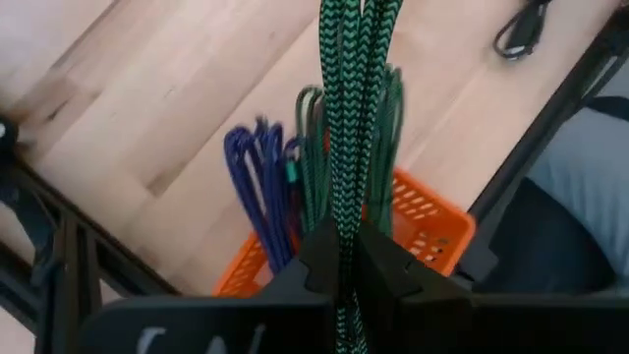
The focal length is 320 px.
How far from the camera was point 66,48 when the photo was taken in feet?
0.846

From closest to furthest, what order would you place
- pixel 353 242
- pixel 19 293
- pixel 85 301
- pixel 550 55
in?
pixel 353 242 → pixel 85 301 → pixel 19 293 → pixel 550 55

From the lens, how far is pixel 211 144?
10.31 inches

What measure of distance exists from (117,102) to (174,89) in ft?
0.155

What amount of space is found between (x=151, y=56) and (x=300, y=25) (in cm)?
12.7

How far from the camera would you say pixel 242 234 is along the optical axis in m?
0.260

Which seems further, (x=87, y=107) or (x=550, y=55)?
(x=550, y=55)

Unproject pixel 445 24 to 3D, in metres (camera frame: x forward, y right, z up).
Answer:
(0.279, 0.114, 0.138)

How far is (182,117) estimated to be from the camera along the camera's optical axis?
26.1 cm

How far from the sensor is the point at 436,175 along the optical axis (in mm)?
272

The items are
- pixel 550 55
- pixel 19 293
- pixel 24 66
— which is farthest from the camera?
pixel 550 55

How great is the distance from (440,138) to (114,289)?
0.942 feet

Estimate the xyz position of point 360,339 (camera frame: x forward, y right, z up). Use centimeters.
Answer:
(10.1, 1.4, -5.1)

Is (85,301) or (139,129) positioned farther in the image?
(139,129)

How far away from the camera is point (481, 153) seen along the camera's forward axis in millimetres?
275

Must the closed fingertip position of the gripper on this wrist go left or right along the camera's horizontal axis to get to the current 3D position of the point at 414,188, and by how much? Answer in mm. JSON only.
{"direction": "right", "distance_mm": 54}

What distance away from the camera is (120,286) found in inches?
9.27

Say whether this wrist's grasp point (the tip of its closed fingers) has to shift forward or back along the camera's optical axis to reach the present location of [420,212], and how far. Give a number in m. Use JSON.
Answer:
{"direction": "forward", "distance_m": 0.120}

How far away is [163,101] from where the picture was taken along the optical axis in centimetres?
26.1

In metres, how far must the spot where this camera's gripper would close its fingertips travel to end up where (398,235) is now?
0.149

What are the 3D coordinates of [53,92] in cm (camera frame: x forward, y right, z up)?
(25.6, -21.4, 7.1)

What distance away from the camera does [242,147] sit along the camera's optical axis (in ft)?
0.574

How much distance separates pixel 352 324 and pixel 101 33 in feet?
0.981

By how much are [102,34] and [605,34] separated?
0.434 m

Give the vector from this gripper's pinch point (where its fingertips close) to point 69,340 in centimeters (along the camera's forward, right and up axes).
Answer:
(3.9, -12.7, -5.7)

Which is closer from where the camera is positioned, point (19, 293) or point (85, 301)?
point (85, 301)

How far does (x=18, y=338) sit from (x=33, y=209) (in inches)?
4.04
